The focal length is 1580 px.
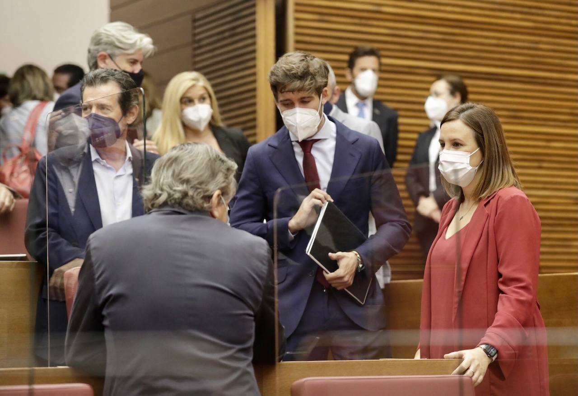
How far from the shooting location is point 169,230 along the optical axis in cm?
422

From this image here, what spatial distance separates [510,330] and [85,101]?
78.9 inches

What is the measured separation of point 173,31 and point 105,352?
8470 millimetres

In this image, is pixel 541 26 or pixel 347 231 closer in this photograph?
pixel 347 231

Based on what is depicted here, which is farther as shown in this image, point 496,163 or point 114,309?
point 496,163

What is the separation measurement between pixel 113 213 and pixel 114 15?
6372 millimetres

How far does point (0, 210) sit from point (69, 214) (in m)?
1.06

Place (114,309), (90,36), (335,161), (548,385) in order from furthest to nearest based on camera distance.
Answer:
(90,36) > (335,161) > (548,385) > (114,309)

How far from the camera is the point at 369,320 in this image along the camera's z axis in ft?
17.0

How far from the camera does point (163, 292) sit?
4116mm

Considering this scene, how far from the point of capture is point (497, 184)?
519 cm

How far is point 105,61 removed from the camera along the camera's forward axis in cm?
743

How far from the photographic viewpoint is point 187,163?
4.44m

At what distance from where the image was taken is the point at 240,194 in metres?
6.10

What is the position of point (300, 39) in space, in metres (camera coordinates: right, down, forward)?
(0.09, -1.13, 11.34)

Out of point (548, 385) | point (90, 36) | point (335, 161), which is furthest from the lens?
point (90, 36)

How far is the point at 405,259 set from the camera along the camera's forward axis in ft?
17.9

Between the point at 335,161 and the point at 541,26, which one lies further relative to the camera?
the point at 541,26

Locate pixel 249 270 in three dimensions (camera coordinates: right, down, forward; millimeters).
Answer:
(-108, 196, 4261)

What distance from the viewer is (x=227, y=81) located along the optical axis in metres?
11.8

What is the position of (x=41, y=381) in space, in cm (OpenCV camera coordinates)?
(-66, 49, 421)

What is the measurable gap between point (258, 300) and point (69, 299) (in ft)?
2.97

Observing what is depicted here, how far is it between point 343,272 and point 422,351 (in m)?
0.53
